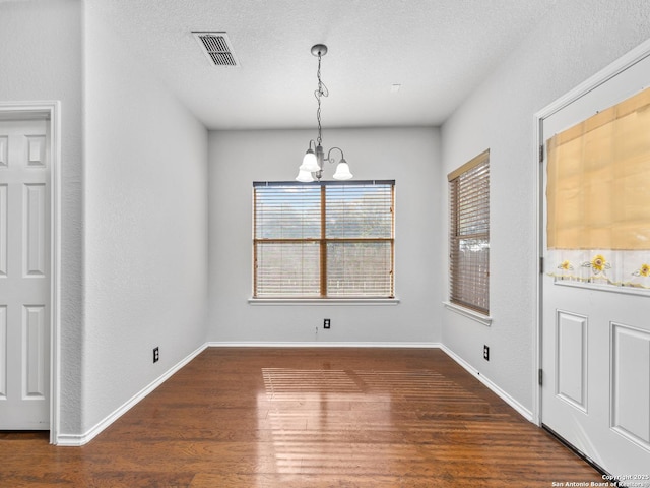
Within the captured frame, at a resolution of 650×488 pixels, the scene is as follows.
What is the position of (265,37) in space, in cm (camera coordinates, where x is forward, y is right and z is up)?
(248, -43, 151)

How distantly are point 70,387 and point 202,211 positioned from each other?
2.42 m

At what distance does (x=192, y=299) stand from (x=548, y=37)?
12.9 feet

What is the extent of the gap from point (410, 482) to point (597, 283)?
1.47 meters

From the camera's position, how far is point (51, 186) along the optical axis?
7.00 feet

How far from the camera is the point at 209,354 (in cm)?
398

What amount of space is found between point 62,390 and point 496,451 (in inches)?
106

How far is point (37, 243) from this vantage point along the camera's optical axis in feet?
7.16

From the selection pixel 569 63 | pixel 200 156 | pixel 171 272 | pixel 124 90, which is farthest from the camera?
pixel 200 156

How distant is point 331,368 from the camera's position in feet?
11.4

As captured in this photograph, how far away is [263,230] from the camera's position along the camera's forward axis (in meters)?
4.37

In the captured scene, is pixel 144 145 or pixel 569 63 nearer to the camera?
pixel 569 63

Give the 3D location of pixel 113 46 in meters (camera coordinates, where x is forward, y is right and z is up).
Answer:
(2.41, -1.51, 1.41)

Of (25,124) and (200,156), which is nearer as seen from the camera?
(25,124)

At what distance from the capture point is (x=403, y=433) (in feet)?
7.35

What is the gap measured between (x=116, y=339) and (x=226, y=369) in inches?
51.4

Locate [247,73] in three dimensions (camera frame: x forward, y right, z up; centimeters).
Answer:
(298, -68, 150)

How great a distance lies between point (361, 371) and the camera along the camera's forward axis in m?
3.38

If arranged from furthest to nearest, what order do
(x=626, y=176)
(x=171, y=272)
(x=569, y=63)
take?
(x=171, y=272)
(x=569, y=63)
(x=626, y=176)

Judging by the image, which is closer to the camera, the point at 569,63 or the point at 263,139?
the point at 569,63

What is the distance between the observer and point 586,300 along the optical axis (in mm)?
1929

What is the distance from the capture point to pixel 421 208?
4297 mm

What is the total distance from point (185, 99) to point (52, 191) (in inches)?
71.3
